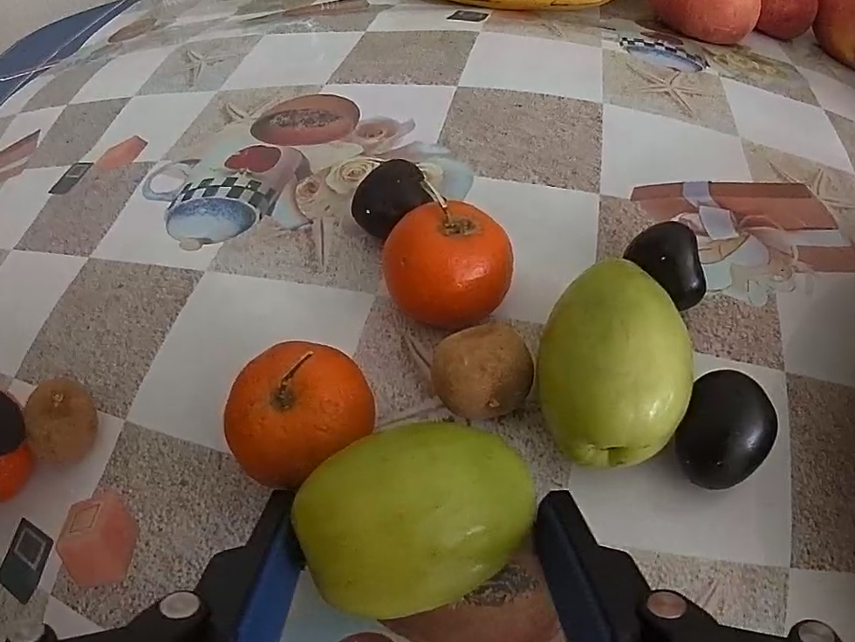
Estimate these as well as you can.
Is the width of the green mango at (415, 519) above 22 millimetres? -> Yes
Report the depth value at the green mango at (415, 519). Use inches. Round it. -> 4 inches
